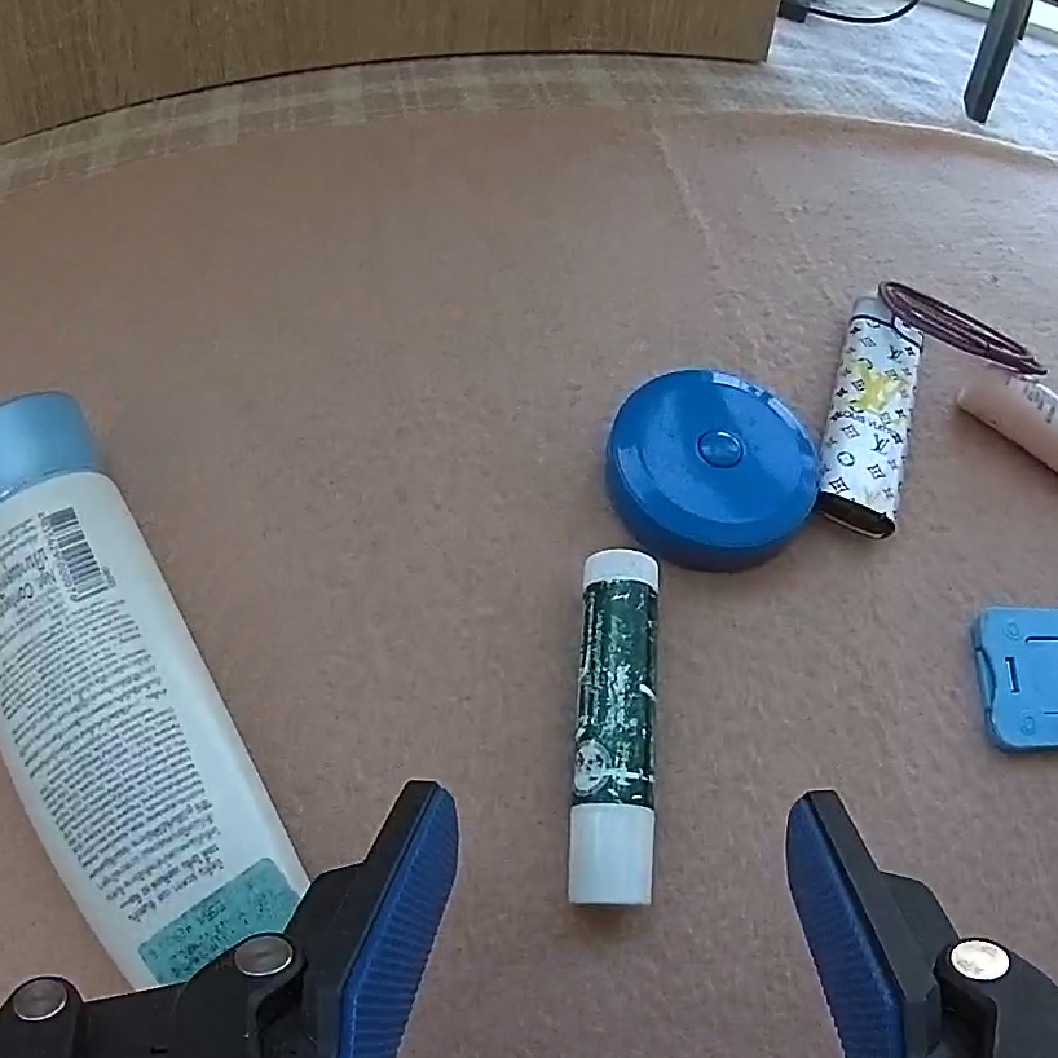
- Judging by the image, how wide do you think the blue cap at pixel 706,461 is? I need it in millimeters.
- 50 mm
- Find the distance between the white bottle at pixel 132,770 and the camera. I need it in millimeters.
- 118 mm
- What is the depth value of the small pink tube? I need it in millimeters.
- 202 mm
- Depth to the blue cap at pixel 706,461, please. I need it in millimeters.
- 178 mm
